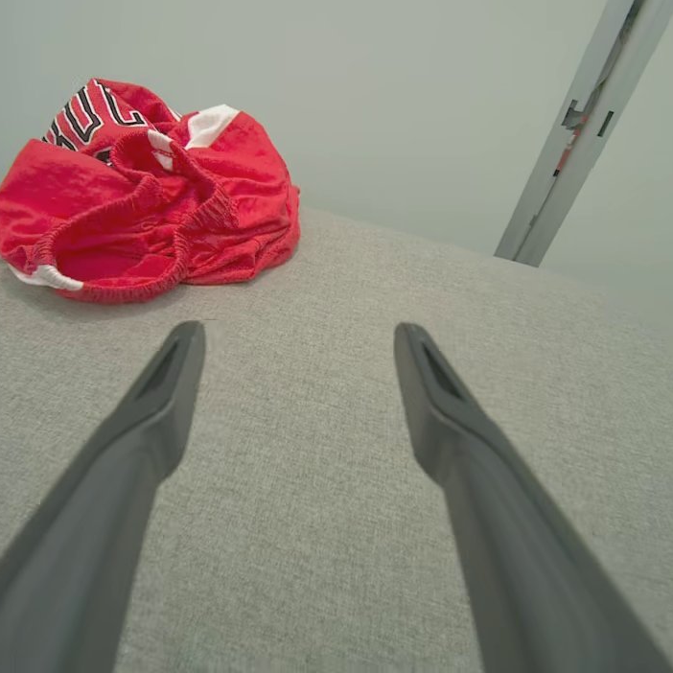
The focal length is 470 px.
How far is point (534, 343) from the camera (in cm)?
33.2
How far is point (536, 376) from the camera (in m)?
0.299
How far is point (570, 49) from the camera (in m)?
0.602
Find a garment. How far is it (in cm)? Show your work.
Position in the image: (147, 208)
Edges: (10, 170), (299, 237)
Apparent size = sqrt((299 - 10)**2 + (237 - 170)**2) = 297 px
True size ~ 20.4 cm
Distance from the camera = focal length * true size / apparent size = 470 * 20.4 / 297 = 32.3 cm
